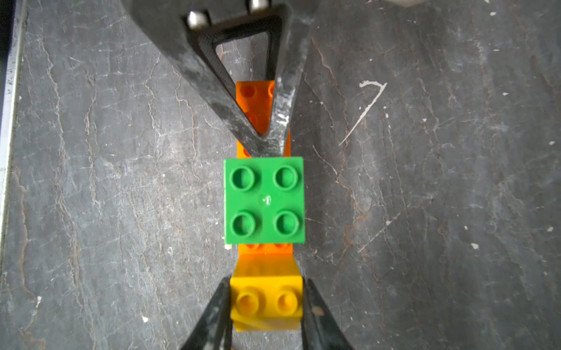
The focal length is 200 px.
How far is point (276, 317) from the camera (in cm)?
8.0
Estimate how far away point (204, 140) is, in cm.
17.3
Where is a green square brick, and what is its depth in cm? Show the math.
Pixel: (263, 183)
Edge pixels: (224, 201), (304, 200)
Size in the image = √((304 - 224)² + (201 - 200)²) = 80 px
Actual size ≈ 3.4 cm
Distance from the camera = focal length · actual size / size in the image = 200 · 3.4 / 80 = 8.5 cm
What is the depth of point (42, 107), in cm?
17.3
